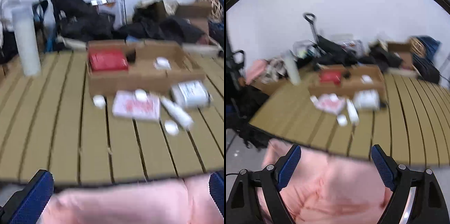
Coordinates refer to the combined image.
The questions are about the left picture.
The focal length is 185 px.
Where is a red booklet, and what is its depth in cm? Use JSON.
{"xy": [107, 60], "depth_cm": 52.2}
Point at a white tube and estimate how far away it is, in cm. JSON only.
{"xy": [177, 113], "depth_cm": 40.5}
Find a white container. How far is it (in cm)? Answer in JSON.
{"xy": [190, 93], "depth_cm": 42.0}
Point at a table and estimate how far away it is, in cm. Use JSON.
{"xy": [60, 119], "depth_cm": 39.4}
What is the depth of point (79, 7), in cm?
76.9
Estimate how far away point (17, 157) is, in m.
0.310
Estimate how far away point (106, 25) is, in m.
0.706
